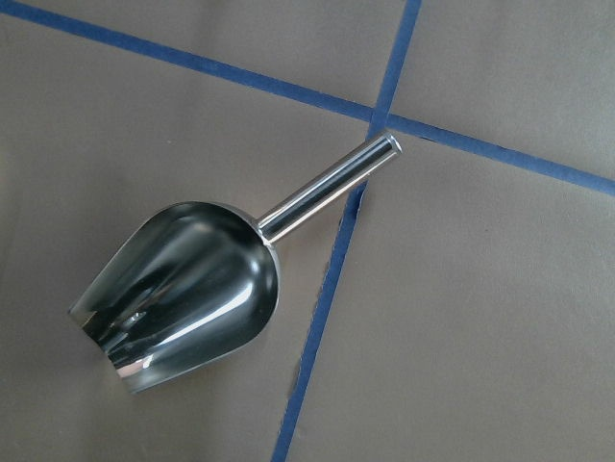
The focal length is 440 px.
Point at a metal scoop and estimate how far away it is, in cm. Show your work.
Pixel: (186, 293)
Opposite edges: (107, 353), (383, 133)
Apparent size = sqrt((383 - 107)^2 + (353 - 133)^2) = 353 px
Real size ≈ 22.8 cm
Distance = focal length * real size / apparent size = 440 * 22.8 / 353 = 28.4 cm
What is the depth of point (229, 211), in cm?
26.2
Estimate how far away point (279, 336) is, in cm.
31.2
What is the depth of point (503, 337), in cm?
31.7
